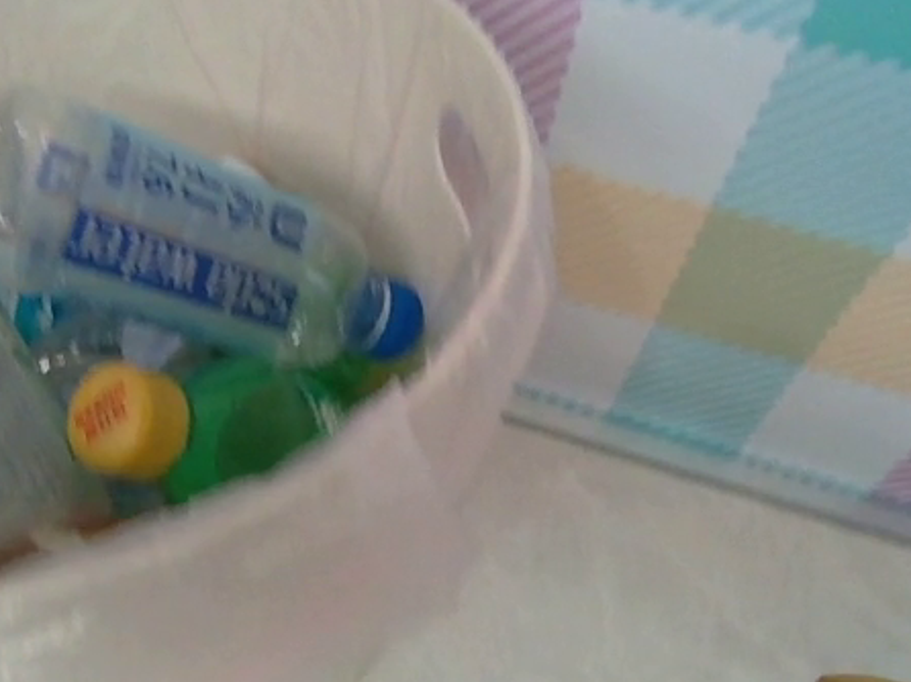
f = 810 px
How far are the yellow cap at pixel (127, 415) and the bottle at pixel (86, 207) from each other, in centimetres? 6.3 centimetres
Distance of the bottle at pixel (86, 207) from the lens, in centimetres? 22.8 centimetres
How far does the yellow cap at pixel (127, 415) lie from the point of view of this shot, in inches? 8.4 inches
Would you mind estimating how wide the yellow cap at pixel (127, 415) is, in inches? 1.3 inches
